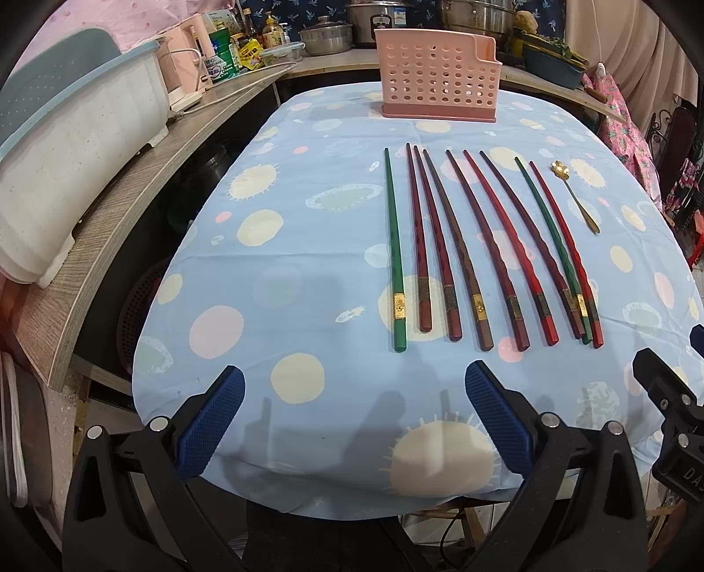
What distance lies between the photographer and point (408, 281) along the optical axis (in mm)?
193

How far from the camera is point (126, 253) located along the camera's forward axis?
1.541 feet

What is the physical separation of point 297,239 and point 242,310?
0.08 meters

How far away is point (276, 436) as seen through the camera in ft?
0.47

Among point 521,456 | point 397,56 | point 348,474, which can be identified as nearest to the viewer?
point 521,456

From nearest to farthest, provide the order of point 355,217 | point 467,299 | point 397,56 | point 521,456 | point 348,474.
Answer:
point 521,456 < point 348,474 < point 467,299 < point 355,217 < point 397,56

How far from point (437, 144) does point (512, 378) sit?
0.28 m

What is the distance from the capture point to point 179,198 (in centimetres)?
52.1

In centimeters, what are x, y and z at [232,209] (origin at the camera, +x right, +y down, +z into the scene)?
(-13.4, -8.4, 27.0)

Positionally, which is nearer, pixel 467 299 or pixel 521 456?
pixel 521 456

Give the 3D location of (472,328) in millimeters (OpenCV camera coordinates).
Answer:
(80, 29, 167)

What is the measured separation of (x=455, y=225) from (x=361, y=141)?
0.18 m

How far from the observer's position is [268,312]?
7.59 inches

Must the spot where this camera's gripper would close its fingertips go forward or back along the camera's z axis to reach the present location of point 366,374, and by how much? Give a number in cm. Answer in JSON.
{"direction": "forward", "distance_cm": 2.9}

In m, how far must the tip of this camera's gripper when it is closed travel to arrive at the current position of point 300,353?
0.06

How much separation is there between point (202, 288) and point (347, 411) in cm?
16.3

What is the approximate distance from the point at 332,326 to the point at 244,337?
66 millimetres

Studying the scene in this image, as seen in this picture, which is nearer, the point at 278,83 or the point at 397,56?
the point at 397,56

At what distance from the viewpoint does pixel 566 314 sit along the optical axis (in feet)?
0.52

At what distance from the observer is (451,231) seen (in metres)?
0.21

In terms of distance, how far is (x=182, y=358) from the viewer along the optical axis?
0.580 feet

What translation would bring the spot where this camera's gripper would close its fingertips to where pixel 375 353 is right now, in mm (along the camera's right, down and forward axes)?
(15, 8, 36)

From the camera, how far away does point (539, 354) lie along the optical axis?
0.15 m

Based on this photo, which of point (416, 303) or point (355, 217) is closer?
point (416, 303)

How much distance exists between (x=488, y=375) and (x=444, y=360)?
2.57 inches

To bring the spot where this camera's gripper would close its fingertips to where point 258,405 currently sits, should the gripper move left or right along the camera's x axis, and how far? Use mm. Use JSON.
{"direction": "left", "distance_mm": 60}

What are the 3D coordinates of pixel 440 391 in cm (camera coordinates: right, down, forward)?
(5.2, 6.4, 14.8)
